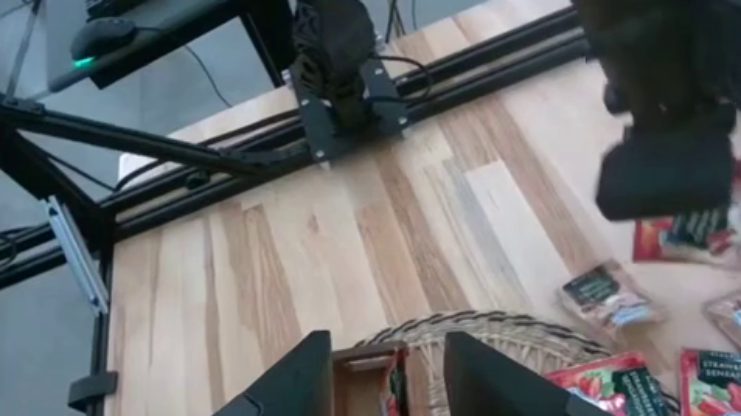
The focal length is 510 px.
If the red strawberry sachet at pixel x=734, y=384 were pushed directly toward the centre of the photo, which way would it move in the image, left or right? Return JSON.
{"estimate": "left"}

Suppose the red strawberry sachet at pixel x=734, y=384 gets flicked horizontally so it leaves the picture as soon as possible. Does it go left or right? Return JSON.
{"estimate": "right"}

